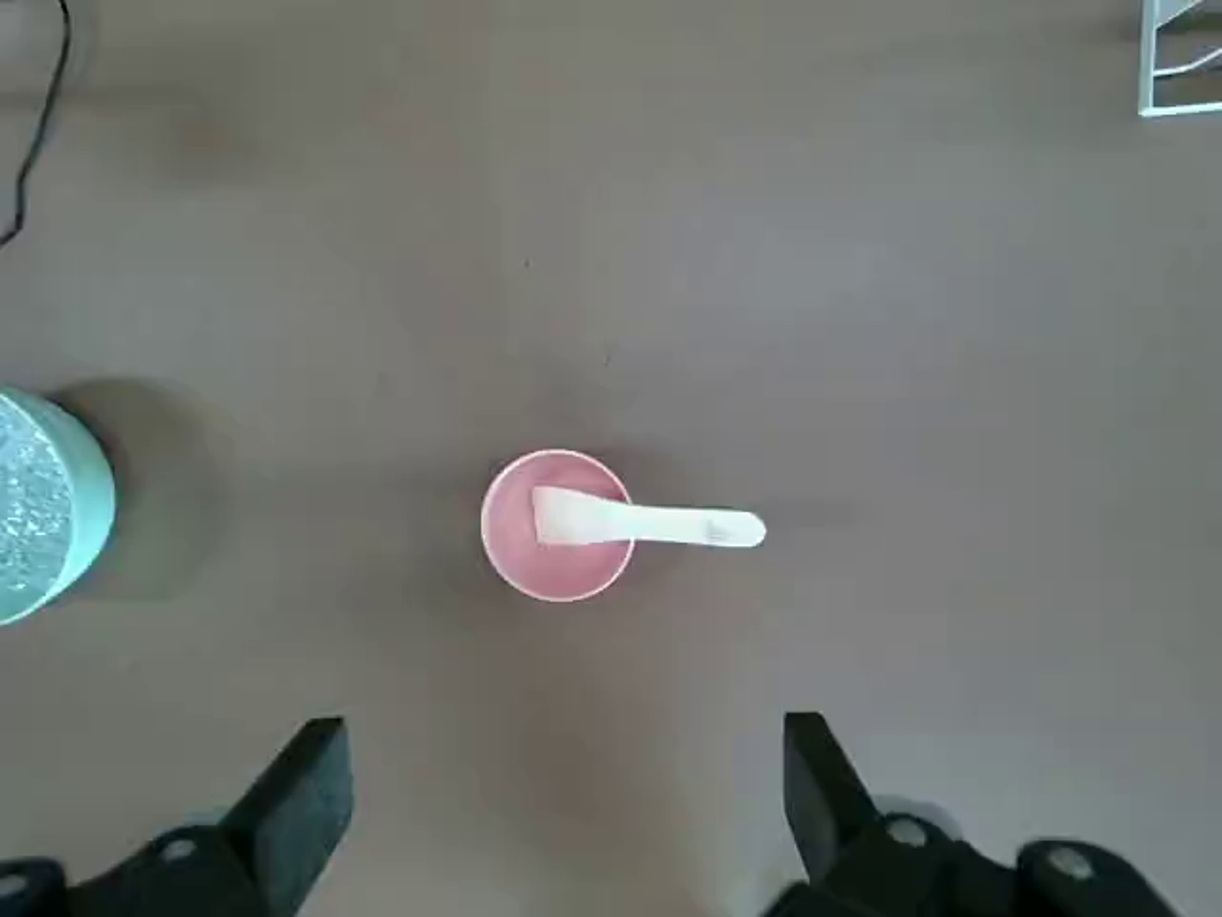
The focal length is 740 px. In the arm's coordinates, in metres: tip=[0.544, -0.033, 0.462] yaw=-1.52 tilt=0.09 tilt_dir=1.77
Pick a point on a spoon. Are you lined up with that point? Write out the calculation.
Spoon: pixel (650, 520)
Going straight down, the gripper lands at: (657, 455)
Error right in the picture ≈ -0.003 m
Error up in the picture ≈ -0.040 m
Picture right, in the arm's axes = (cos(yaw), sin(yaw)) = (cos(-1.52), sin(-1.52)) = (0.051, -0.999)
Picture up, in the arm's axes = (-sin(yaw), cos(yaw)) = (0.999, 0.051)
Move = error right * picture right + error up * picture up = -0.003 * (0.051, -0.999) + (-0.040) * (0.999, 0.051) = (-0.040, 0.001) m
New position = tip + move = (0.544, -0.033) + (-0.040, 0.001) = (0.504, -0.032) m
Distance to move = sqrt((-0.040)^2 + 0.001^2) = 0.040 m
Lined up (within 0.02 m)? 0.040 >= 0.02, so no
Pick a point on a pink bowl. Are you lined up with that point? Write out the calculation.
Pink bowl: pixel (512, 528)
Going straight down, the gripper lands at: (657, 455)
Error right in the picture ≈ -0.116 m
Error up in the picture ≈ -0.055 m
Picture right, in the arm's axes = (cos(yaw), sin(yaw)) = (cos(-1.52), sin(-1.52)) = (0.051, -0.999)
Picture up, in the arm's axes = (-sin(yaw), cos(yaw)) = (0.999, 0.051)
Move = error right * picture right + error up * picture up = -0.116 * (0.051, -0.999) + (-0.055) * (0.999, 0.051) = (-0.061, 0.113) m
New position = tip + move = (0.544, -0.033) + (-0.061, 0.113) = (0.483, 0.080) m
Distance to move = sqrt((-0.061)^2 + 0.113^2) = 0.128 m
Lined up (within 0.02 m)? 0.128 >= 0.02, so no
